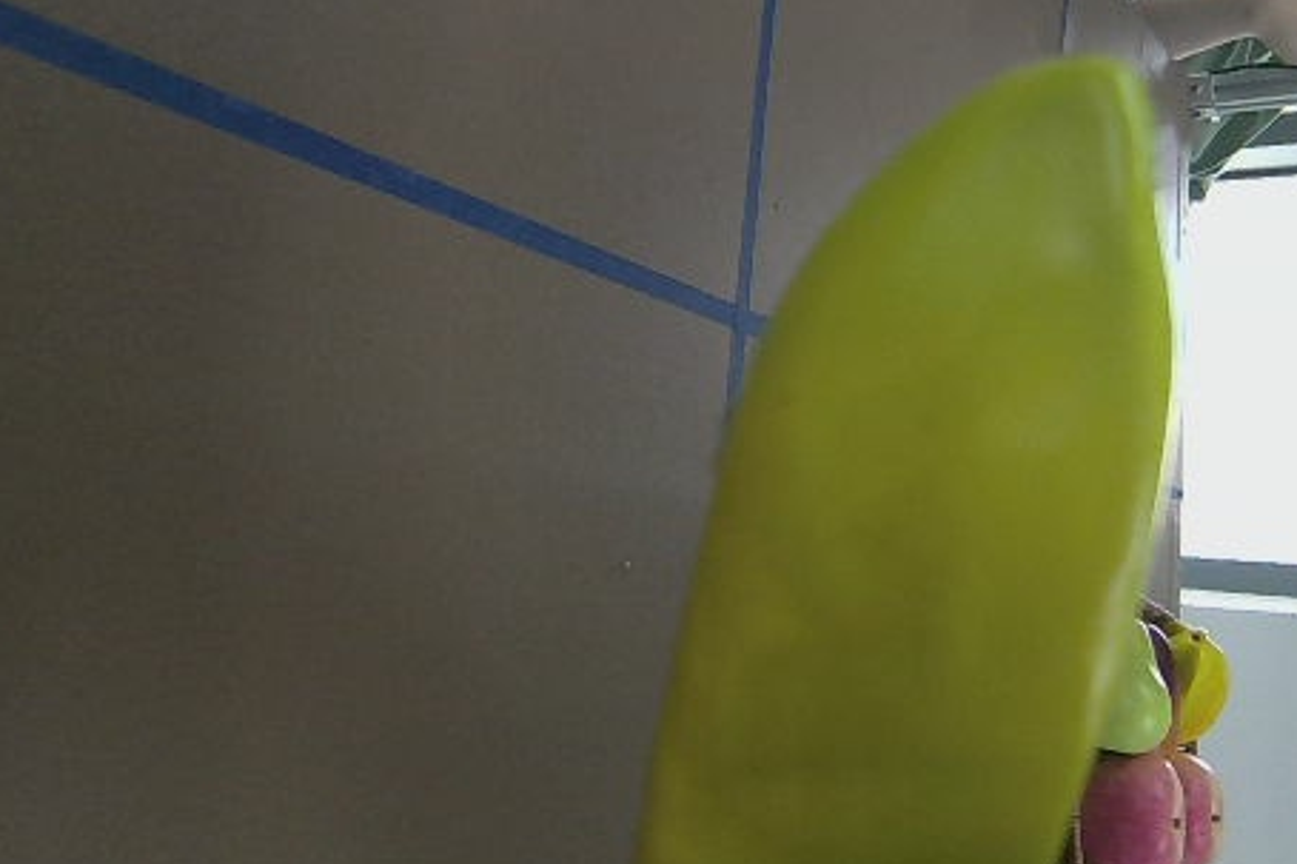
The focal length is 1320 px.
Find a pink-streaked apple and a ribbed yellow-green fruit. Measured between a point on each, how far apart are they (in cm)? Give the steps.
Pink-streaked apple: pixel (1133, 814), depth ≈ 84.4 cm
Ribbed yellow-green fruit: pixel (916, 585), depth ≈ 12.5 cm
Difference in the image plane ≈ 39.8 cm
Depth difference = 84.4 − 12.5 = 71.9 cm
Straight-line distance = √(difference in the image plane² + depth difference²) = √(39.8² + 71.9²) = 82.2 cm
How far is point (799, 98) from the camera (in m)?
0.623
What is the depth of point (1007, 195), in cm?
13.8
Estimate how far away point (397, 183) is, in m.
0.404
